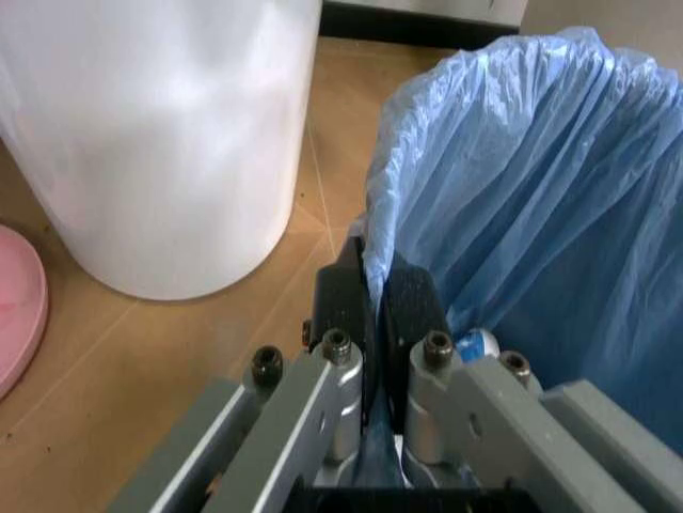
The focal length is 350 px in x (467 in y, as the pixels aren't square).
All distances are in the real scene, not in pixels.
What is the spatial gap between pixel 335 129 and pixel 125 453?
20.56 inches

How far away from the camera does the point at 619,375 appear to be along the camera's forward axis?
215 millimetres

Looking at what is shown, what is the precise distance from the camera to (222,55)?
27.2cm

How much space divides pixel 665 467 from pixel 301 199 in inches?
21.58

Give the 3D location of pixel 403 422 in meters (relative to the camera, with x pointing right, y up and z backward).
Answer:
(0.019, -0.036, -0.099)

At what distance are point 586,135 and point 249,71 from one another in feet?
0.820

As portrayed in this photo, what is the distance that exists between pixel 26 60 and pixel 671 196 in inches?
16.44

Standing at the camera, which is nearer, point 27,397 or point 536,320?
point 536,320

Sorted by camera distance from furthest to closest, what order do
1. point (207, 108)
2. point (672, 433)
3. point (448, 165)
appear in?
point (207, 108) > point (672, 433) > point (448, 165)

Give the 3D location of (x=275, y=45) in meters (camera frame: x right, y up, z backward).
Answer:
(-0.056, 0.141, -0.303)

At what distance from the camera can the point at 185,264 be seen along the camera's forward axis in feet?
1.343

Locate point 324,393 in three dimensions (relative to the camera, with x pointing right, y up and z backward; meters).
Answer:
(-0.003, -0.023, -0.078)

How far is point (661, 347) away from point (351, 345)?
0.212 m

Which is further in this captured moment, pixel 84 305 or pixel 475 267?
pixel 84 305

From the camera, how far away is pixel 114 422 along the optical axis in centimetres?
38.2

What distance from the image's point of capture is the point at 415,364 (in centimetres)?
8.6

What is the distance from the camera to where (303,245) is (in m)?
0.545

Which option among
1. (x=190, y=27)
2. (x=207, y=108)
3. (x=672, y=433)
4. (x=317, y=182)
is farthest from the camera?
(x=317, y=182)

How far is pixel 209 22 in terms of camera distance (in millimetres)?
251

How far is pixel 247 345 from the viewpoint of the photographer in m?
0.454

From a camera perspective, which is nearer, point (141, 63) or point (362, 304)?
point (362, 304)

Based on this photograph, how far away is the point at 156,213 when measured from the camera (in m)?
0.349

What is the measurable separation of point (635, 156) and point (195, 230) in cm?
37.4
